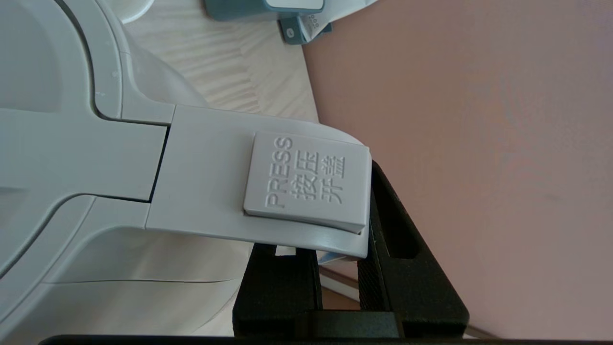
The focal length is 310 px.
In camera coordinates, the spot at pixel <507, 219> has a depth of 50cm.
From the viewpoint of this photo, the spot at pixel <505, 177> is 46cm away.
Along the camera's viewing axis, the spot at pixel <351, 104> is 52cm out.
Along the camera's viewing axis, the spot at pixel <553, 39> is 34cm out.
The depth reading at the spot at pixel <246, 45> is 40cm.
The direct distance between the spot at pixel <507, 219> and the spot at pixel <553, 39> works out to 28cm.
